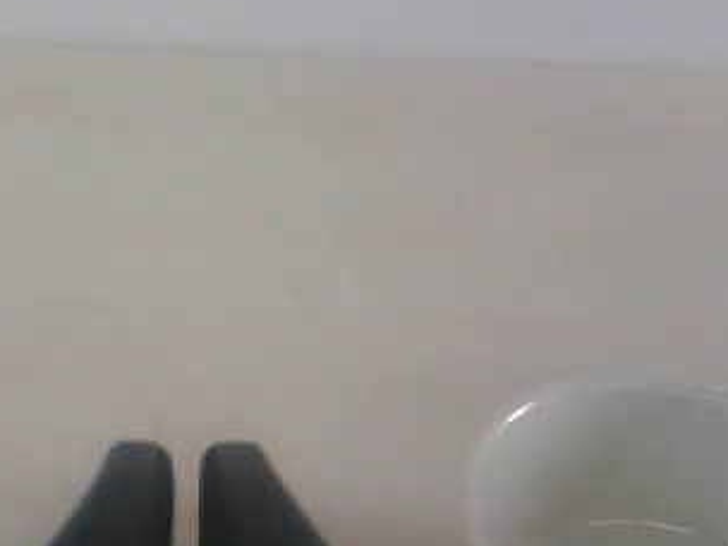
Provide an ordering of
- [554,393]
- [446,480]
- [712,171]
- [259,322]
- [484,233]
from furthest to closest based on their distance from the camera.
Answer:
[712,171] → [484,233] → [259,322] → [446,480] → [554,393]

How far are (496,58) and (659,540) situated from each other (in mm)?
382

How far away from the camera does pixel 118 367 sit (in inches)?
16.39

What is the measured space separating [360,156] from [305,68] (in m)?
0.11

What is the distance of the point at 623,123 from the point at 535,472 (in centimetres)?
33.3

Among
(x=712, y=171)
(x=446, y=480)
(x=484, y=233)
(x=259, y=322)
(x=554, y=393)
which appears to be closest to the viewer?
(x=554, y=393)

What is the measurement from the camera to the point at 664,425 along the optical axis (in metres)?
0.35

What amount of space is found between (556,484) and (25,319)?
0.21 meters

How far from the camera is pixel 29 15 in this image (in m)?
0.64

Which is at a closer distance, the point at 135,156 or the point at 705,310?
the point at 705,310

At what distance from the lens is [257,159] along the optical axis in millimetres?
561

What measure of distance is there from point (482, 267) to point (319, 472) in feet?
0.48

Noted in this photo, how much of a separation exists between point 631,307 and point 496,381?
0.08m

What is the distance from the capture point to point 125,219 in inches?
19.78

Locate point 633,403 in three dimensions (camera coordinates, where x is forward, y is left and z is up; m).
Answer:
(0.343, -0.074, -0.036)

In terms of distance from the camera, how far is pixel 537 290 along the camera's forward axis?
48.7cm

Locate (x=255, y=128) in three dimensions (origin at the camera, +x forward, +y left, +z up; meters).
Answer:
(0.590, 0.054, 0.073)

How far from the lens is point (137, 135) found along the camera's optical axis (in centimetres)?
57.1

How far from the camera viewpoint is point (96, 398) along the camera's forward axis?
1.317 feet

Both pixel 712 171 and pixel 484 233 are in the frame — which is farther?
pixel 712 171

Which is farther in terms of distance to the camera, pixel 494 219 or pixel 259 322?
pixel 494 219

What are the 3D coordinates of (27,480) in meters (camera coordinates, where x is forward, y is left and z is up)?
(0.365, 0.106, -0.066)

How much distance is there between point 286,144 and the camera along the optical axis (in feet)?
1.90
